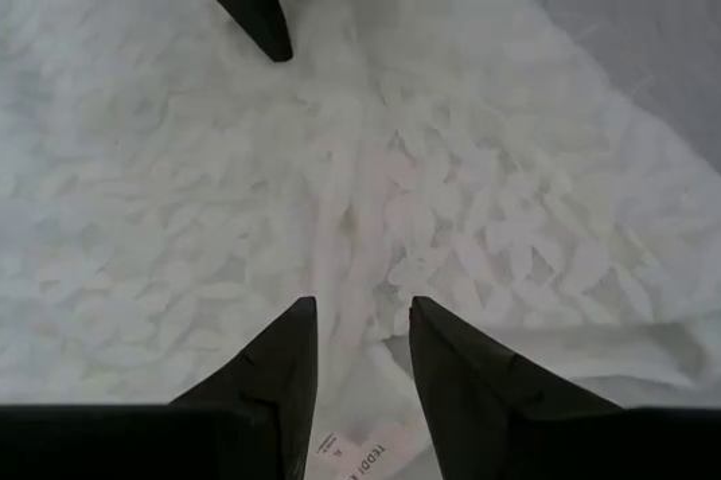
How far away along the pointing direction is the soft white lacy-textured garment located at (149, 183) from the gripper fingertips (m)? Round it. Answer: 0.11 m forward.
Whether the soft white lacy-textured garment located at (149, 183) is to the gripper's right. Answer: no
